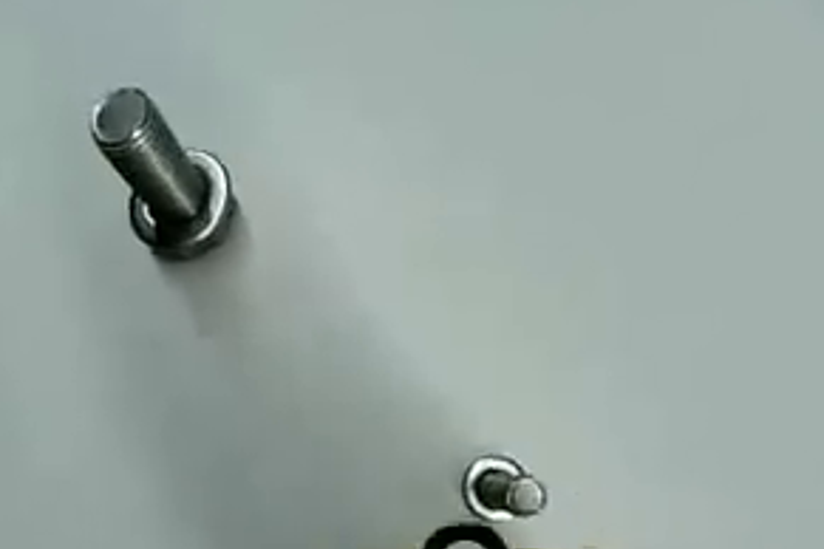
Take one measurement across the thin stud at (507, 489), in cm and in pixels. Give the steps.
Real size ≈ 2.6 cm
Opposite edges: (462, 489), (545, 489)
Size in the image = 545 - 462 = 83 px
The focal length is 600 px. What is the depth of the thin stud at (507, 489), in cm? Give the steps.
Depth = focal length * real size / size in the image = 600 * 2.6 / 83 = 18.8 cm
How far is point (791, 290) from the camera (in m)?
0.206
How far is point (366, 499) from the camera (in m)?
0.178
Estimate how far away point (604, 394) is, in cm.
19.1
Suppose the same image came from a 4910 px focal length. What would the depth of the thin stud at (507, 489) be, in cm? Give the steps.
Depth = focal length * real size / size in the image = 4910 * 2.6 / 83 = 153.8 cm
